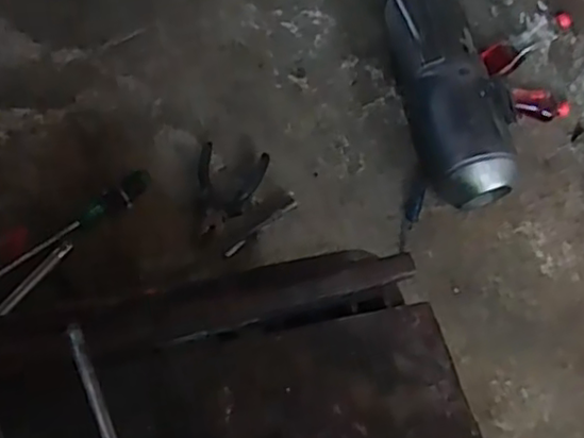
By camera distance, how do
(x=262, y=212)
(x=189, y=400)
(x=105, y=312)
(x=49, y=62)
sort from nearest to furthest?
(x=189, y=400)
(x=105, y=312)
(x=262, y=212)
(x=49, y=62)

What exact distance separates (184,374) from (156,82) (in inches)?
24.11

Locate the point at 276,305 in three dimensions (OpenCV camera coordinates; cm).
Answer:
(-1.2, 6.7, 54.5)

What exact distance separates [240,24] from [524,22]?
42.5cm

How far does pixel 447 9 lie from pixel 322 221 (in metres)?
0.339

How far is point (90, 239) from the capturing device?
2.902 feet

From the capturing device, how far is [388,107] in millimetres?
1037

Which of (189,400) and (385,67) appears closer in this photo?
(189,400)

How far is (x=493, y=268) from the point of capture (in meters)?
0.931

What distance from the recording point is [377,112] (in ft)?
3.387

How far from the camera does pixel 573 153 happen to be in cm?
101.9

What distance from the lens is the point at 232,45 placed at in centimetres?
106.0

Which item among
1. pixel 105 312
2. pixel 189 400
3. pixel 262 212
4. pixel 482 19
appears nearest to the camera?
pixel 189 400

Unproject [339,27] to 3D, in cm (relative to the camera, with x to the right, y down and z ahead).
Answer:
(7.4, -29.9, 110.4)

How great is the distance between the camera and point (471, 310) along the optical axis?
0.893 metres

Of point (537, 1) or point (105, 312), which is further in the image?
point (537, 1)

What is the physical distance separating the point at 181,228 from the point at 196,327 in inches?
15.35

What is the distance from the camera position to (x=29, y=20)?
1.123 m

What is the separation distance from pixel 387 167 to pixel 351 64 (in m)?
0.183

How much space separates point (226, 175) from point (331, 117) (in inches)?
7.09

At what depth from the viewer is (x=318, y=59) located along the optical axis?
106.8 cm

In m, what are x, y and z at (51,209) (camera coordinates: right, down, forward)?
(-0.315, -0.012, 0.914)

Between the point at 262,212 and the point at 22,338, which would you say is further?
the point at 262,212
